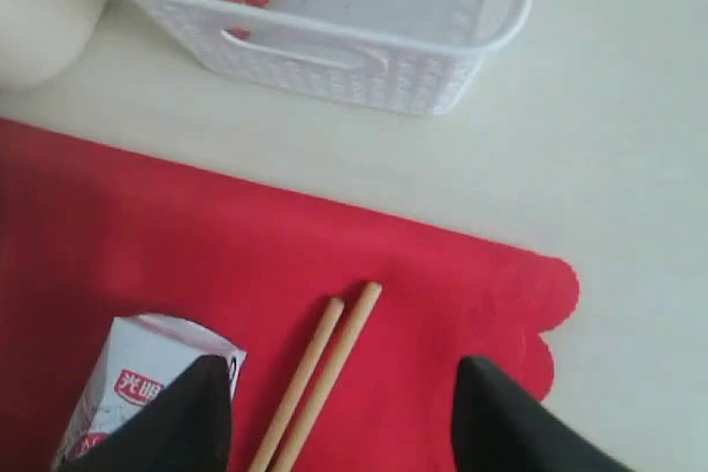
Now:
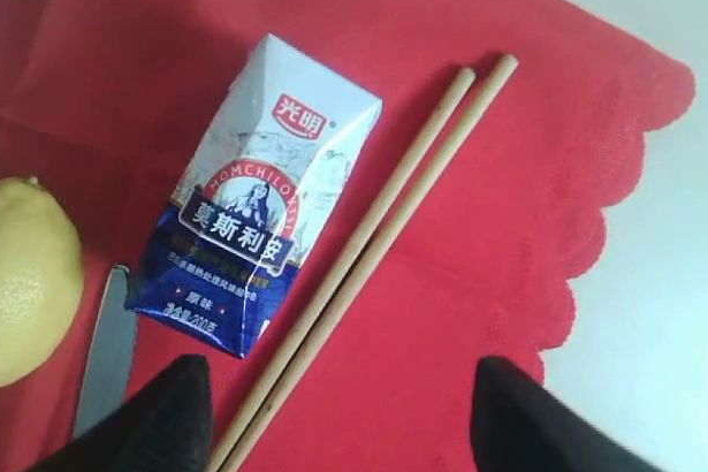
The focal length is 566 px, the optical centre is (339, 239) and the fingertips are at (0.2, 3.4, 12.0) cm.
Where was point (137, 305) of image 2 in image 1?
out of view
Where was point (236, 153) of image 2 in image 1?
[86, 428]
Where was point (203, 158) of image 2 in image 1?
[71, 429]
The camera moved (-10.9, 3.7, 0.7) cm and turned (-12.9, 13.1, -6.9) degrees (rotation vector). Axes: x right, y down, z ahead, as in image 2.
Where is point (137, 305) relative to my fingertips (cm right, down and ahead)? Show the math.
Match in image 1: out of view, so can't triangulate
Depth ≈ 18.7 cm
Right of the camera = (x - centre x) · depth / focal length = (137 - 339) · 18.7 / 566 = -6.7 cm
Down from the camera = (y - centre y) · depth / focal length = (305 - 239) · 18.7 / 566 = 2.2 cm
Offset = (right, down, depth) - fingertips = (-6.7, 2.2, 18.7) - (0.2, 3.4, 12.0) = (-6.9, -1.2, 6.7) cm
Between the fingers? no
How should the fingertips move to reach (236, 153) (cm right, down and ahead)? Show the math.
Match in image 1: (86, 428)
Lens distortion: small
With the camera's turn undone = (86, 428) rotated by (12.9, -13.1, 6.9) degrees = (-90, 268)
Parallax in x = -90 - 236 = -326 px
Pixels from centre = -90 - 339 = -429 px
Depth = (focal length · move right - pixels from centre · move ahead) / parallax = (566 · (-10.9) - (-429) · 0.7) / (-326) = (-6169.4 - (-300.3)) / (-326) = -5869.1 / (-326) = 18.0 cm
Right of the camera = (x - centre x) · depth / focal length = (236 - 339) · 18.0 / 566 = -3.3 cm
Down from the camera = (y - centre y) · depth / focal length = (153 - 239) · 18.0 / 566 = -2.7 cm
Offset = (right, down, depth) - fingertips = (-3.3, -2.7, 18.0) - (0.2, 3.4, 12.0) = (-3.5, -6.1, 6.0) cm
Between the fingers? no
